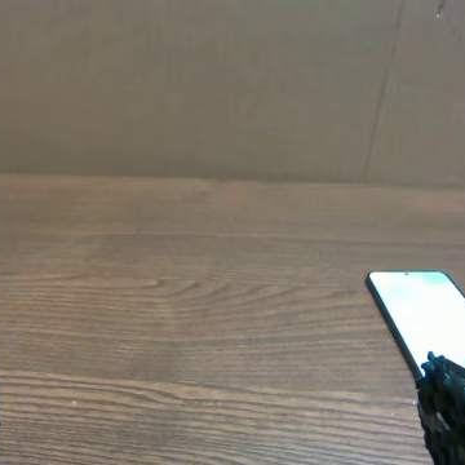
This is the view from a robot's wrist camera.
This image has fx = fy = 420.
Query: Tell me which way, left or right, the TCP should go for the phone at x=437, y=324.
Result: The phone at x=437, y=324 is positioned to the gripper's right.
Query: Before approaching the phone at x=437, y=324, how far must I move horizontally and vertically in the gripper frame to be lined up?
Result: The in-plane displacement from the gripper axis to the phone at x=437, y=324 amounts to 19 cm right and 14 cm down.
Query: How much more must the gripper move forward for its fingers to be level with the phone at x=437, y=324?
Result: Ignoring sideways offset, the phone at x=437, y=324 is ahead of the fingertips along the approach axis by 20 cm.
